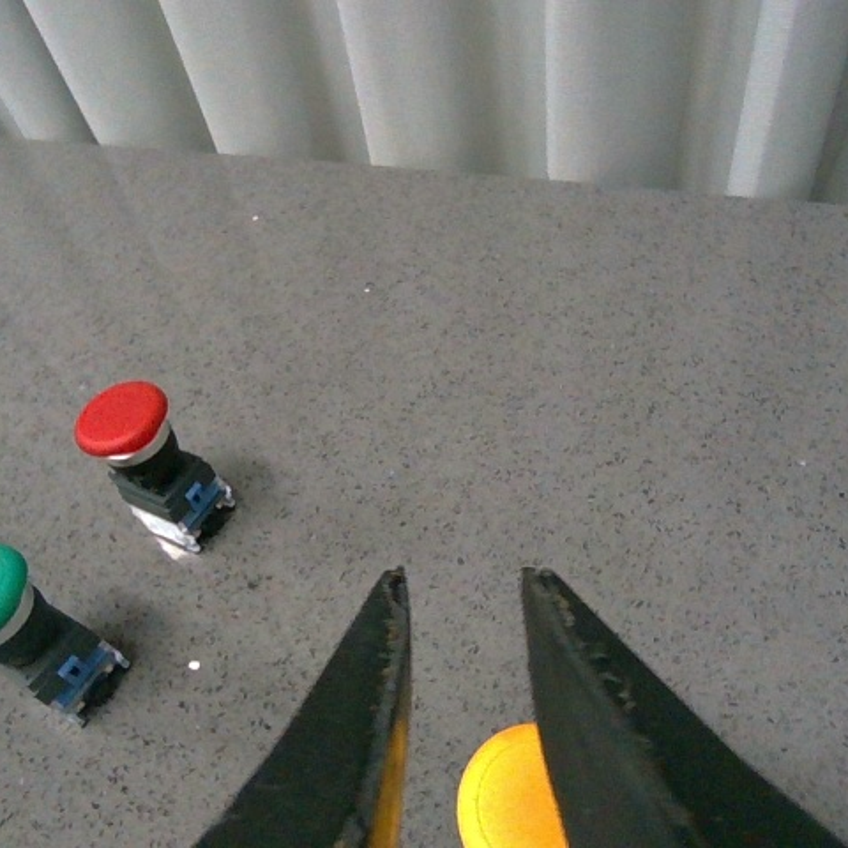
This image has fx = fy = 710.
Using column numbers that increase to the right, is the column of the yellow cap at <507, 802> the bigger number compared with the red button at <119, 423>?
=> Yes.
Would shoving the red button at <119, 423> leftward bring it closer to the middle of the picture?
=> No.
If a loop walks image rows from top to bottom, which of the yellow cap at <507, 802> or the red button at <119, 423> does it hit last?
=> The yellow cap.
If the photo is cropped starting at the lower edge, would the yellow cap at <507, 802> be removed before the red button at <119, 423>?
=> Yes.
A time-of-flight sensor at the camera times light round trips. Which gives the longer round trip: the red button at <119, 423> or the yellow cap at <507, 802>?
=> The red button.
